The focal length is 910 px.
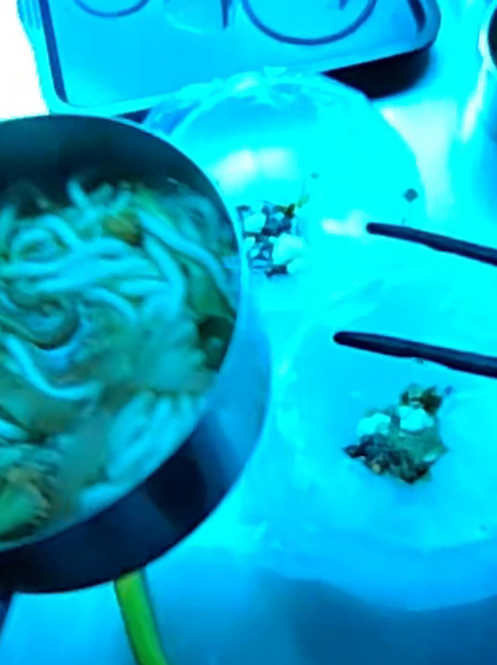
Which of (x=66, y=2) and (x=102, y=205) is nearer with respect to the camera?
(x=102, y=205)

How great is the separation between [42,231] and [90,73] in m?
0.339

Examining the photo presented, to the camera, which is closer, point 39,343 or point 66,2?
point 39,343

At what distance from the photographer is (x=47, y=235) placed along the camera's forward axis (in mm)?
404

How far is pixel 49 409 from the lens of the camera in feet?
1.193

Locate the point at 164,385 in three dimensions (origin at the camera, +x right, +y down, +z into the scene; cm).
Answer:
(-3.2, 2.0, 35.3)

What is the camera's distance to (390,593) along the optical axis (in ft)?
1.892

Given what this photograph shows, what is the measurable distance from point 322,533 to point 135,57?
1.339 feet

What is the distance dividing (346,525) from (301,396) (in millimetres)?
79

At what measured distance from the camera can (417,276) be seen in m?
0.569

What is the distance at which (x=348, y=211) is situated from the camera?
61.3 centimetres

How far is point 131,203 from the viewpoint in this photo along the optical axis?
39.7 centimetres

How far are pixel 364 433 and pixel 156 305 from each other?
0.270 meters

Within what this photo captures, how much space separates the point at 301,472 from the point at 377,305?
114 millimetres

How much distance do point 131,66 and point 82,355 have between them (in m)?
0.411

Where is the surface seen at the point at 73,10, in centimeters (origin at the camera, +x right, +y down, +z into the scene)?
(-14.1, -25.9, 71.9)

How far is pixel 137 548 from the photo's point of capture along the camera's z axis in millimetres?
375

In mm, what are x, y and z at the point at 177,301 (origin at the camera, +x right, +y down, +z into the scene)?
(-28, -12, 361)

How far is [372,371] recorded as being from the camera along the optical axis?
1.979 feet

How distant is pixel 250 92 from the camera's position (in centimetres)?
60.9

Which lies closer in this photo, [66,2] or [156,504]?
[156,504]
